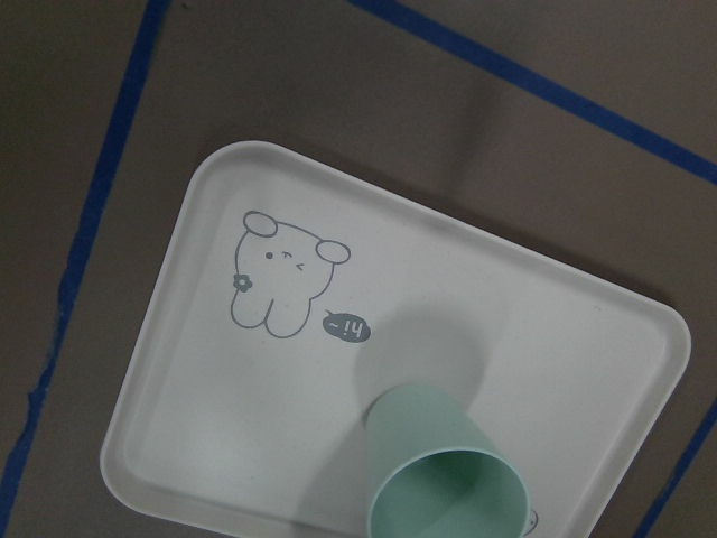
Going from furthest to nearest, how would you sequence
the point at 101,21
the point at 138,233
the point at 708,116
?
the point at 708,116 → the point at 138,233 → the point at 101,21

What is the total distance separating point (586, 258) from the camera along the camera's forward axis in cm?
30.0

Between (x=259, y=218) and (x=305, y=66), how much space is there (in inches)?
3.09

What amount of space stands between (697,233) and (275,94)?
0.255 m

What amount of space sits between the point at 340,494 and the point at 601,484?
0.570 ft

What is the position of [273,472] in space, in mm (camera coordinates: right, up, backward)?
(-51, -123, -310)

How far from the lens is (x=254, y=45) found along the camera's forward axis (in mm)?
248

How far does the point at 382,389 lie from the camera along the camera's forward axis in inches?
12.05

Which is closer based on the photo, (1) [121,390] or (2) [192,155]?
(2) [192,155]

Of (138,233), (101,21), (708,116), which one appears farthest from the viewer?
(708,116)

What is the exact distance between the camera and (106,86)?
245mm

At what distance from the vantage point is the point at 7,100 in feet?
0.790

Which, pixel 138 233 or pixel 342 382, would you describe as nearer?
pixel 138 233

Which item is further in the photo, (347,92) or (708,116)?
(708,116)

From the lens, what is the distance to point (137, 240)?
26.5 cm

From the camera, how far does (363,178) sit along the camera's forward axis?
10.70 inches

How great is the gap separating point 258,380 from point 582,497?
9.07 inches

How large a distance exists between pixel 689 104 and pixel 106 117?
0.305 m

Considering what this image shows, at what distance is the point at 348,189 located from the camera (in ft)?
0.883

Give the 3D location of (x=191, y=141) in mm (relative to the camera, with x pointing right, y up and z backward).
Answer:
(-83, 62, -256)

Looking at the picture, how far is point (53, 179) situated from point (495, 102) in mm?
226

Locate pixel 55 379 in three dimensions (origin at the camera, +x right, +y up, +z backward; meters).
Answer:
(-0.164, -0.061, -0.279)

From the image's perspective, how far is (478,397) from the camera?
315 millimetres
